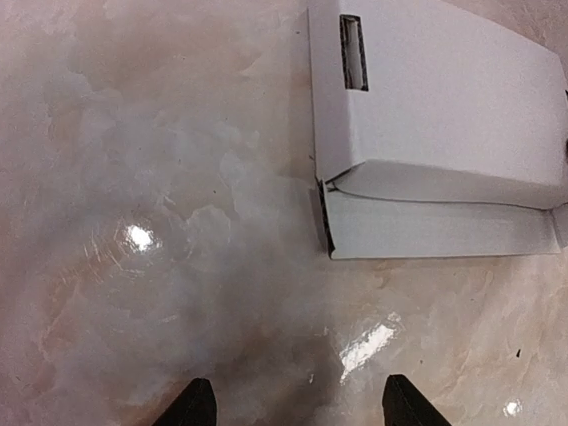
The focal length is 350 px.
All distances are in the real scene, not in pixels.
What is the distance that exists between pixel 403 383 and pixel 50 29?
173mm

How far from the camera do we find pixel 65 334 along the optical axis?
94 mm

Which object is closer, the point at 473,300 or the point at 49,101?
the point at 49,101

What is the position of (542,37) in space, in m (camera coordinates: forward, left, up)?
(0.176, -0.176, 0.122)

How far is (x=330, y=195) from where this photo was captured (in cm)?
12.1

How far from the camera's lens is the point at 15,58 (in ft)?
0.332

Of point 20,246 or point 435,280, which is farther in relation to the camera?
point 435,280

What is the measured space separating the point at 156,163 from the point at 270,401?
0.087 metres

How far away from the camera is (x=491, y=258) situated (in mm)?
134

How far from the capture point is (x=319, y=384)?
0.110m

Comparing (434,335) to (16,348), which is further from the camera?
(434,335)

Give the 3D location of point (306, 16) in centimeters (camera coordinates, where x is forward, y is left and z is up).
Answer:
(13.1, -0.9, 8.1)

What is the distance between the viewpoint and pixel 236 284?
11.0cm

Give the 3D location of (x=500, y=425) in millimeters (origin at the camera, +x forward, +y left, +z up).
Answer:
(125, -103, -101)

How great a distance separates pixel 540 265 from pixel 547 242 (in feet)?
0.042

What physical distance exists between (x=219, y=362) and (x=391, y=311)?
0.062 metres

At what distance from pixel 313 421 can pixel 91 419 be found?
0.076 m

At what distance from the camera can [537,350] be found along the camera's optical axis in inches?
5.31

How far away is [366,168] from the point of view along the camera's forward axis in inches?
3.96

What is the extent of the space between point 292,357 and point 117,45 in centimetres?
12.7

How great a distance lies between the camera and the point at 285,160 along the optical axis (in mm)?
119
